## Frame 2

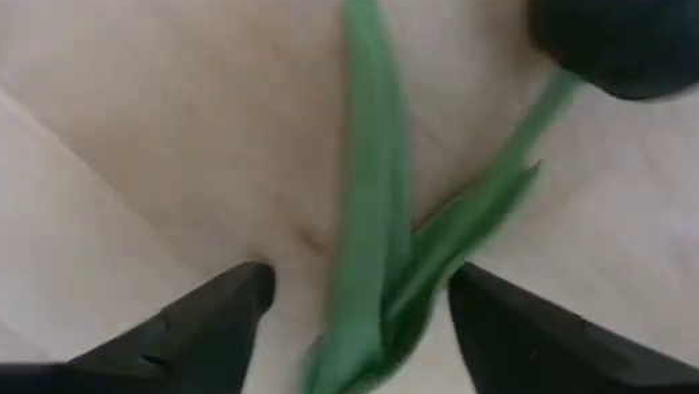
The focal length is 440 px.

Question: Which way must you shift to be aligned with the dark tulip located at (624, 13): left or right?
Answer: Right

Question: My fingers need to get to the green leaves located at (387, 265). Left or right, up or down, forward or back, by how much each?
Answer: Right by 0.2 inches, up by 0.4 inches, back by 0.5 inches

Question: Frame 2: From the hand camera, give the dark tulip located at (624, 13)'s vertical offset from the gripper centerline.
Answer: Up by 2.3 inches

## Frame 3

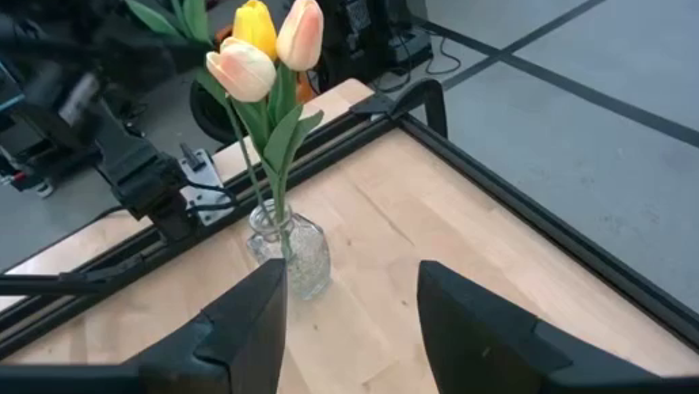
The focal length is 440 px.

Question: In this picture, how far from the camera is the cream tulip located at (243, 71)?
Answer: 11.2 inches

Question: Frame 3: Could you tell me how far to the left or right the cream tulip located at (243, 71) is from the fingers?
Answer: Left by 2.2 inches

